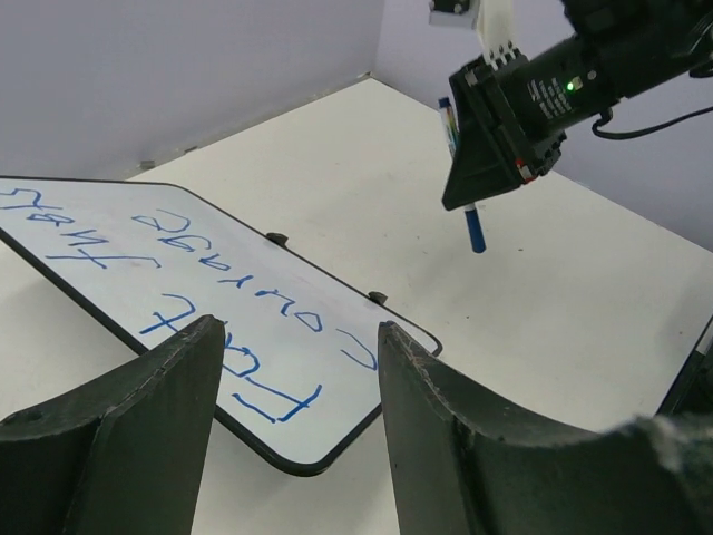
1. Which of these two is further from the camera: the surface at (290, 315), the surface at (586, 331)?
the surface at (586, 331)
2. From where this photo was taken, how far away is the surface at (501, 56)?
36.1 centimetres
3. Tell me the distance from the camera to the surface at (477, 122).
37.8 centimetres
4. How far is the surface at (16, 365) from me, looking through this camera?
46.5 centimetres
